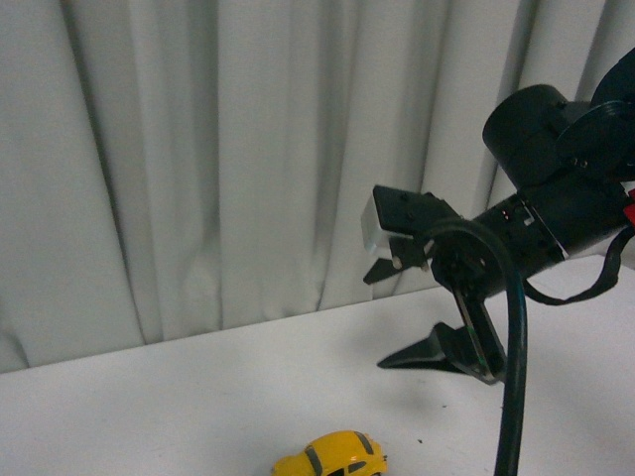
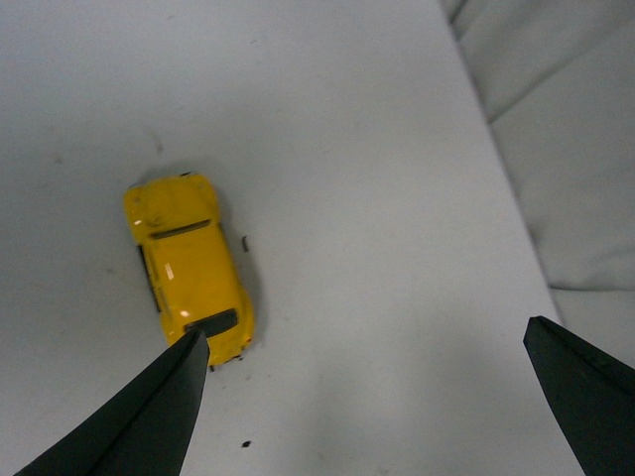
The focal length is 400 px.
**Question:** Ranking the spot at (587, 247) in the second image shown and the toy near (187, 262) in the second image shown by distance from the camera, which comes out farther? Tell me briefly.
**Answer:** The spot at (587, 247) in the second image shown is more distant.

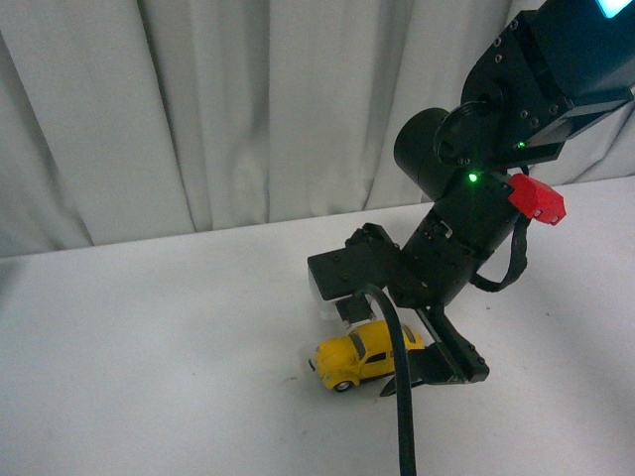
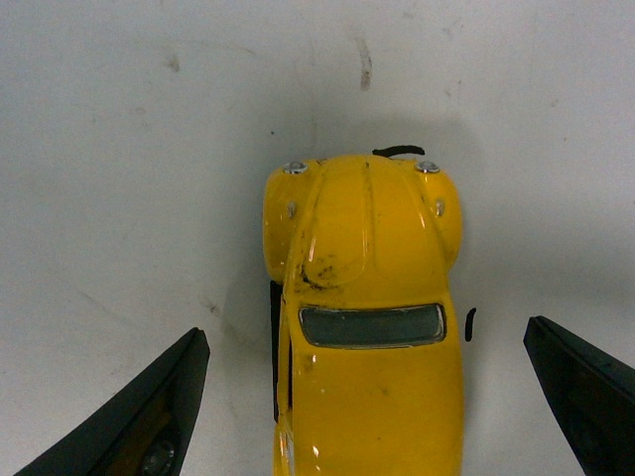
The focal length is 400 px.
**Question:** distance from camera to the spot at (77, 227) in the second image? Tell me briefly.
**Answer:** 8.5 in from the camera.

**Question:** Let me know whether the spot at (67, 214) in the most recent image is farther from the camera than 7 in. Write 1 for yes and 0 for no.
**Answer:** 0

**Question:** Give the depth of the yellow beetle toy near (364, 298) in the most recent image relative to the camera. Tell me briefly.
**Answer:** 3.3 in or so.

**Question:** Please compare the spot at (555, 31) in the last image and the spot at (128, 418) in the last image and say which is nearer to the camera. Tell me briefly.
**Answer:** The spot at (128, 418) in the last image, I think.

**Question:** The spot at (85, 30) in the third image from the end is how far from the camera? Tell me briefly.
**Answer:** Its depth is about 9.9 in.

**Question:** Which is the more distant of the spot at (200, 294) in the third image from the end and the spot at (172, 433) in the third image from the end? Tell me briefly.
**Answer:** My answer is the spot at (200, 294) in the third image from the end.

